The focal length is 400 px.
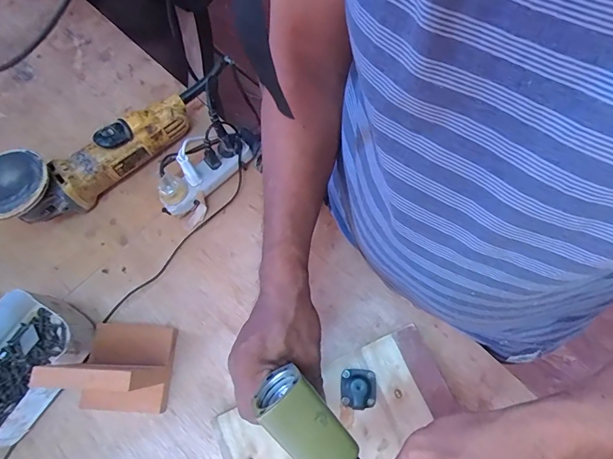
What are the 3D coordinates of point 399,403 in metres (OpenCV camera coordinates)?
(0.115, 0.214, 0.494)

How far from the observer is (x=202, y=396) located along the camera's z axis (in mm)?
505

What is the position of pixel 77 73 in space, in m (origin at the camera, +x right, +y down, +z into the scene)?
(-0.387, -0.264, 0.672)

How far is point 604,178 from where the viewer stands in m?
0.183

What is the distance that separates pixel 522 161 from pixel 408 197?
7.5cm

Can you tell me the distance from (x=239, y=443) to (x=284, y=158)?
34.5 cm

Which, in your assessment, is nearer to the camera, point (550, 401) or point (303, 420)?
point (550, 401)

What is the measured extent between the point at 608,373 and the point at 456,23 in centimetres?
23.5

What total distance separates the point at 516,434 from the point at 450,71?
0.713 ft

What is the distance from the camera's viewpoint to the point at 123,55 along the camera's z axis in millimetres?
687

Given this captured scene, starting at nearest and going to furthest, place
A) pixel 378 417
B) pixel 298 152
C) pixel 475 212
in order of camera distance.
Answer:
pixel 475 212, pixel 298 152, pixel 378 417

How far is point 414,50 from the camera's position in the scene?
8.07 inches

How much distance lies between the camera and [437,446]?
0.855 feet

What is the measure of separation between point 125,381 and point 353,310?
0.941 ft

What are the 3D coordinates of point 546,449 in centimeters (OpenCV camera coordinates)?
(14.2, 13.1, 24.0)

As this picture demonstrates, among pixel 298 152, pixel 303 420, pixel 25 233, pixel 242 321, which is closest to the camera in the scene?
pixel 303 420

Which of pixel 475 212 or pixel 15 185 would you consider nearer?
pixel 475 212

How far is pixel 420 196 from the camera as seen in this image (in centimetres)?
26.0

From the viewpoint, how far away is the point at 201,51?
85.7 centimetres

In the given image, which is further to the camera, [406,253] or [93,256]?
[93,256]

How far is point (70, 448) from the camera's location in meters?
0.492

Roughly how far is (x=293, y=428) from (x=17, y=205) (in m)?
0.434

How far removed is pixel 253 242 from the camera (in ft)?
1.879
